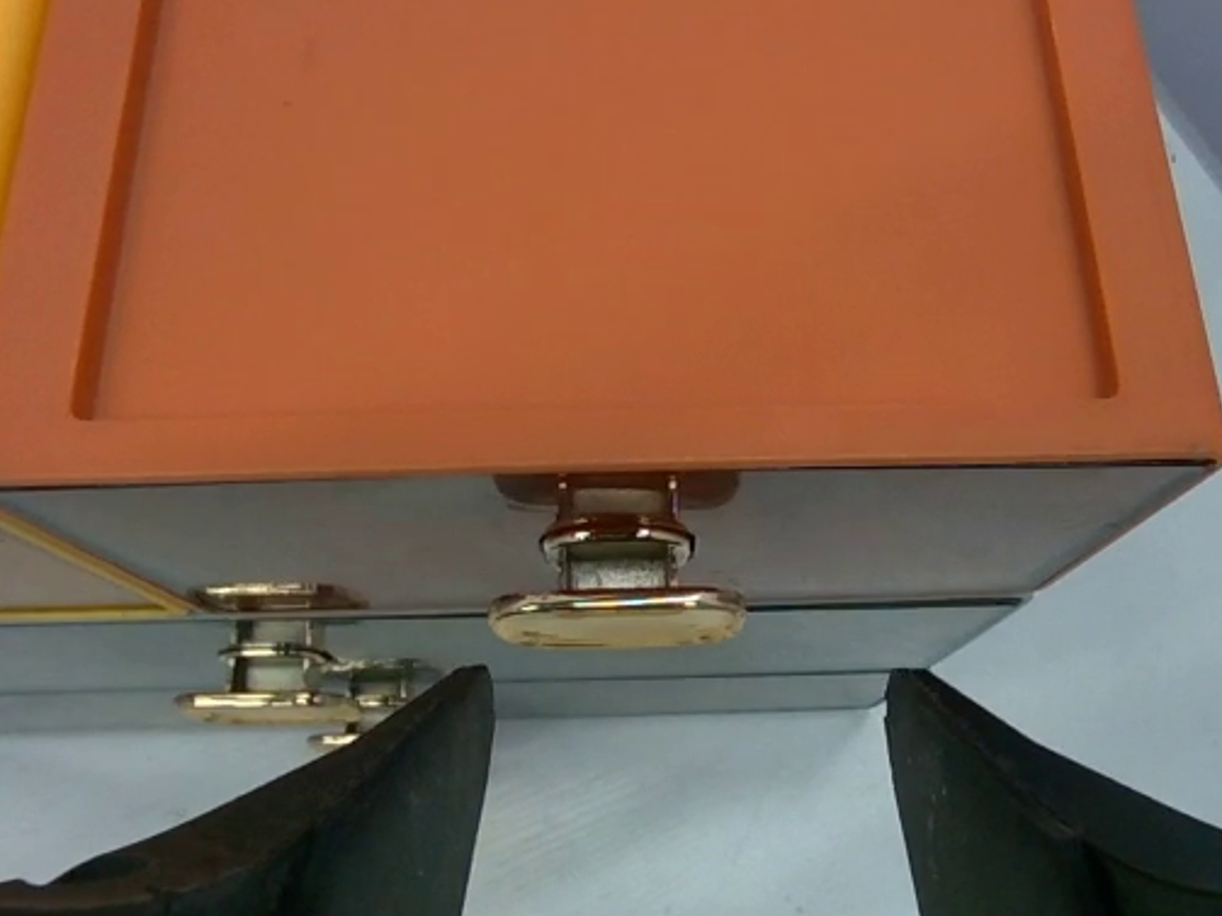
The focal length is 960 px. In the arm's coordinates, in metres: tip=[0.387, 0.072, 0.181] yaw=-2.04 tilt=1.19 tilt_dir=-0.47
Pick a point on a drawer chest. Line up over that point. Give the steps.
Drawer chest: at (589, 202)
Spot straight below the gripper: (690, 806)
Offset right in the picture: about -0.013 m
Offset up in the picture: about 0.063 m
Picture right, in the arm's axes = (cos(yaw), sin(yaw)) = (cos(-2.04), sin(-2.04)) = (-0.452, -0.892)
Picture up, in the arm's axes = (-sin(yaw), cos(yaw)) = (0.892, -0.452)
Move = offset right * picture right + offset up * picture up = -0.013 * (-0.452, -0.892) + 0.063 * (0.892, -0.452) = (0.062, -0.017) m
Target = tip + move = (0.387, 0.072) + (0.062, -0.017) = (0.449, 0.055) m
Length of the move = sqrt(0.062^2 + (-0.017)^2) = 0.064 m
Lined up to begin with (within 0.02 m)? 0.064 >= 0.02, so no
